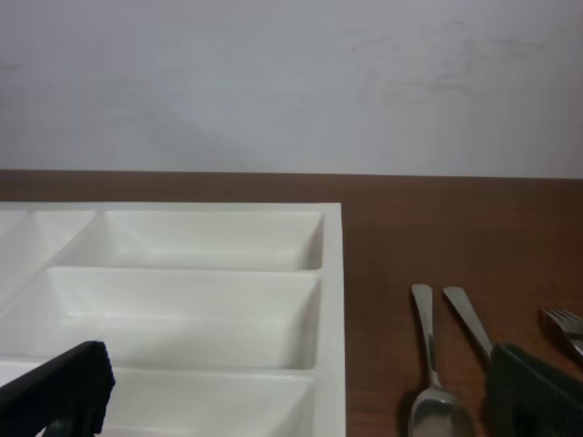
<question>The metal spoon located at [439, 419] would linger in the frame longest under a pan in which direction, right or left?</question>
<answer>right</answer>
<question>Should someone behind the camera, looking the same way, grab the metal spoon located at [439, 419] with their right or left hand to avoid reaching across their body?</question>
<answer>right</answer>
